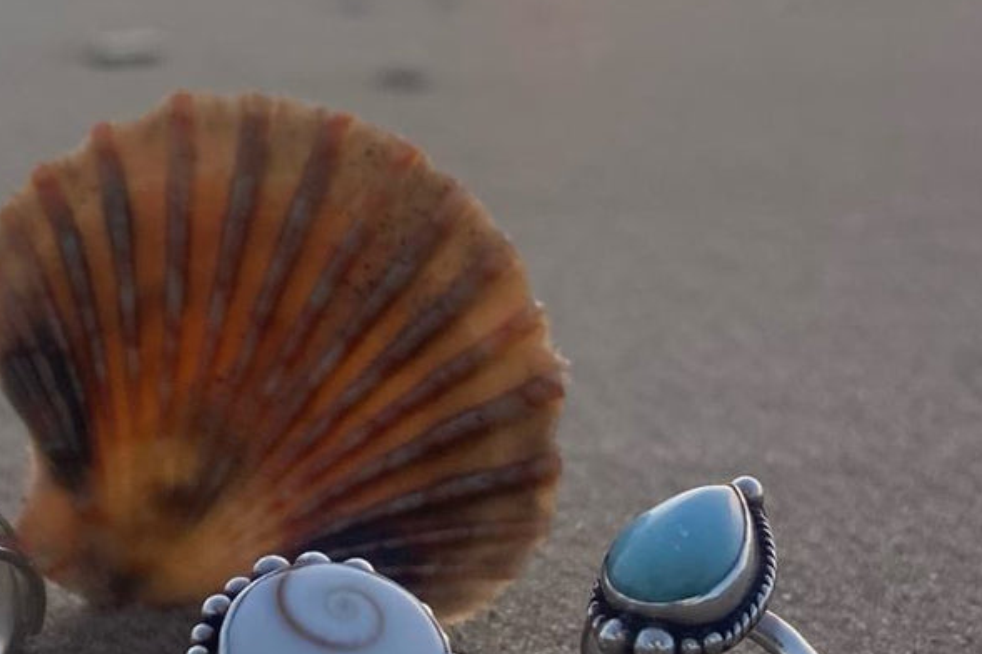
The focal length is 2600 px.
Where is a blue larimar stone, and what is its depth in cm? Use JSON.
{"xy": [679, 546], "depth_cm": 19.0}
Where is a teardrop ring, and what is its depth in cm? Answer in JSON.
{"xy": [697, 603], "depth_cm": 18.9}
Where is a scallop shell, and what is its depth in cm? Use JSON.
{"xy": [267, 359], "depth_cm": 22.1}
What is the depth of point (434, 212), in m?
0.218
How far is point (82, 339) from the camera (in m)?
0.223
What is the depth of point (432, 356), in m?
0.217
